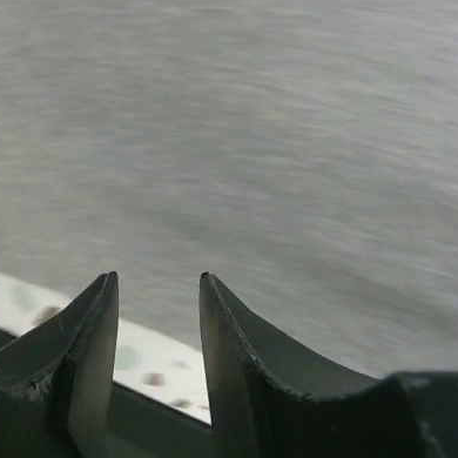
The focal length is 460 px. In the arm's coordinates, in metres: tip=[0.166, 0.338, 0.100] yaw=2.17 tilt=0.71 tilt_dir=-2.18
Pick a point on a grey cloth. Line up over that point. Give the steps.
Grey cloth: pixel (289, 120)
Spot straight below the gripper: (211, 229)
Error right in the picture ≈ 0.035 m
Error up in the picture ≈ 0.053 m
Picture right, in the arm's axes = (cos(yaw), sin(yaw)) = (cos(2.17), sin(2.17)) = (-0.564, 0.826)
Picture up, in the arm's axes = (-sin(yaw), cos(yaw)) = (-0.826, -0.564)
Move = error right · picture right + error up · picture up = 0.035 · (-0.564, 0.826) + 0.053 · (-0.826, -0.564) = (-0.064, -0.001) m
Target = tip + move = (0.166, 0.338) + (-0.064, -0.001) = (0.102, 0.337) m
Distance to move = √((-0.064)² + (-0.001)²) = 0.064 m
Already lined up (within 0.02 m)? 0.064 ≥ 0.02, so no
